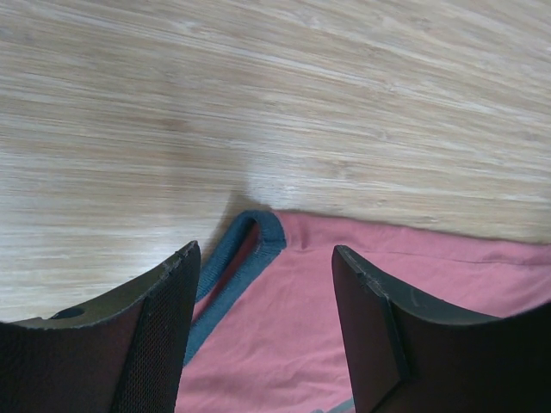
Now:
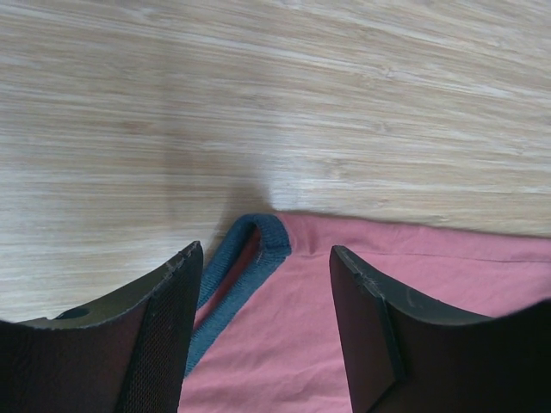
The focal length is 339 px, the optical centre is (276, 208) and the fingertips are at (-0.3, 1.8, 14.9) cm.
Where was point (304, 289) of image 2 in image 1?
[296, 283]
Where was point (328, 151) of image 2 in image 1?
[336, 153]
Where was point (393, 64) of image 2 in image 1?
[395, 79]
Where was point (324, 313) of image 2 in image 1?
[313, 306]
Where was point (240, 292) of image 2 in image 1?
[238, 282]
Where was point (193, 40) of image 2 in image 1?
[226, 51]
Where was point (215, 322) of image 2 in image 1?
[215, 311]
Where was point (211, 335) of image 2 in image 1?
[210, 325]
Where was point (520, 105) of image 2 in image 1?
[502, 121]
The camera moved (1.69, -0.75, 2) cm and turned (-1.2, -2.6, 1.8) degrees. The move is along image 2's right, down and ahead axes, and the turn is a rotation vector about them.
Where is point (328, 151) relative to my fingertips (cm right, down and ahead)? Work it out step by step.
Same point in image 1: (336, 153)
Lens distortion: small
Without the rotation = (336, 153) rotated by (1.2, 2.6, -1.8) degrees = (350, 143)
Disparity in x = 350 - 328 = 22 px
Pixels from centre = 350 - 276 = 74 px
Depth = (focal length * move right - pixels from centre * move ahead) / disparity = (339 * 1.69 - 74 * 2) / 22 = (572.91 - 148) / 22 = 424.91 / 22 = 19.3 cm
Right of the camera = (x - centre x) * depth / focal length = (328 - 276) * 19.3 / 339 = 3.0 cm
Down from the camera = (y - centre y) * depth / focal length = (151 - 208) * 19.3 / 339 = -3.2 cm
Offset = (right, down, depth) - fingertips = (3.0, -3.2, 19.3) - (-0.3, 1.8, 14.9) = (3.3, -5.0, 4.4) cm
Would the fingertips close on that exact spot? no
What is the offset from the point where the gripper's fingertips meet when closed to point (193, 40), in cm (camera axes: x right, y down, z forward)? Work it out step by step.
Same point in image 1: (226, 51)
Lens distortion: small
Without the rotation = (226, 51) rotated by (1.2, 2.6, -1.8) degrees = (236, 45)
Disparity in x = 236 - 193 = 43 px
Pixels from centre = 236 - 276 = -40 px
Depth = (focal length * move right - pixels from centre * move ahead) / disparity = (339 * 1.69 - (-40) * 2) / 43 = (572.91 - (-80)) / 43 = 652.91 / 43 = 15.2 cm
Right of the camera = (x - centre x) * depth / focal length = (193 - 276) * 15.2 / 339 = -3.7 cm
Down from the camera = (y - centre y) * depth / focal length = (40 - 208) * 15.2 / 339 = -7.5 cm
Offset = (right, down, depth) - fingertips = (-3.7, -7.5, 15.2) - (-0.3, 1.8, 14.9) = (-3.4, -9.3, 0.3) cm
Would the fingertips close on that exact spot? no
